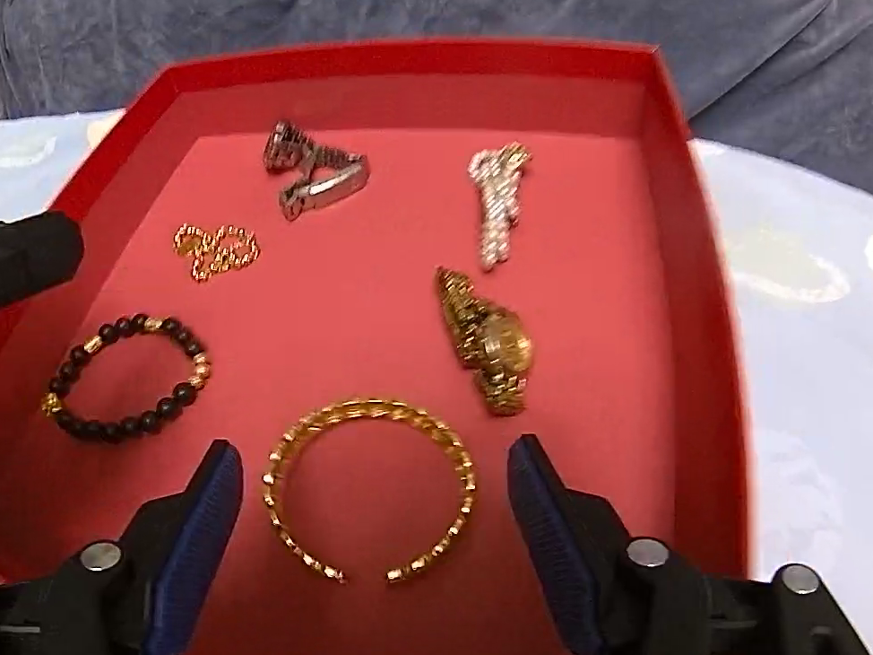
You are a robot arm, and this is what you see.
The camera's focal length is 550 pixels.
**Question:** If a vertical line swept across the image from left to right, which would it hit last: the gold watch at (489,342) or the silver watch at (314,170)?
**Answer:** The gold watch

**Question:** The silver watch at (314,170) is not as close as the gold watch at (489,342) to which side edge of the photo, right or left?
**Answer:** Right

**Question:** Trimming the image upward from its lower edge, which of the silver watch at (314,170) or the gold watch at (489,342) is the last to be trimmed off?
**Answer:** The silver watch

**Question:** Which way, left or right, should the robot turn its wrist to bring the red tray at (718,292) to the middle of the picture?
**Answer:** Right

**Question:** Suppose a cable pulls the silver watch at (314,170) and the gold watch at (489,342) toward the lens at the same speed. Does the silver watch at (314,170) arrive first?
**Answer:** No

